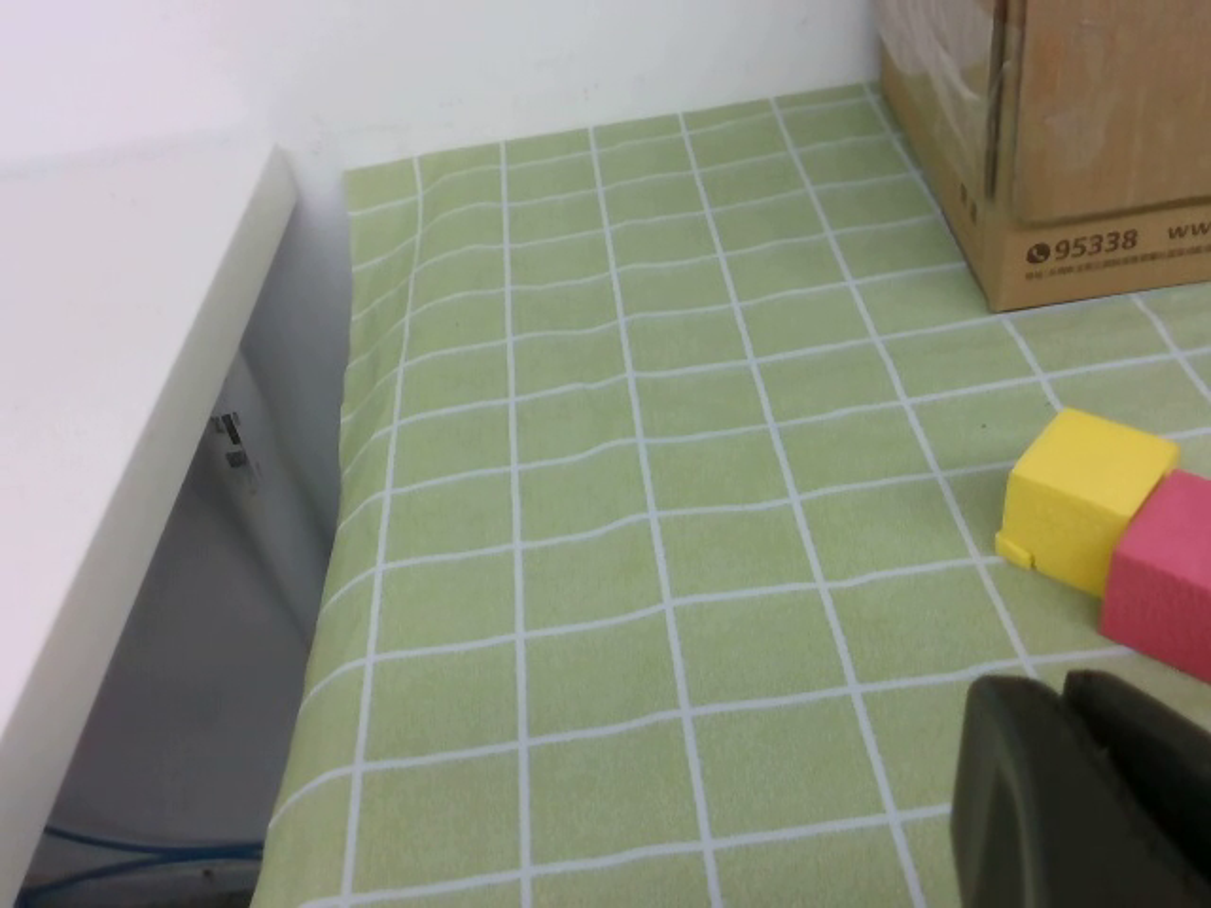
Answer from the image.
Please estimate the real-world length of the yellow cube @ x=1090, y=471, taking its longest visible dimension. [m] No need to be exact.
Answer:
0.05 m
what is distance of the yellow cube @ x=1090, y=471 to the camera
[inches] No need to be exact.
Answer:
13 in
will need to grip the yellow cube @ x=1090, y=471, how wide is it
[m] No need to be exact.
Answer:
0.03 m
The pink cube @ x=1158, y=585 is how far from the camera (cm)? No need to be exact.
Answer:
30 cm
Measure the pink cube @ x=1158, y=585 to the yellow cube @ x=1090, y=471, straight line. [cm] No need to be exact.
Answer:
4 cm
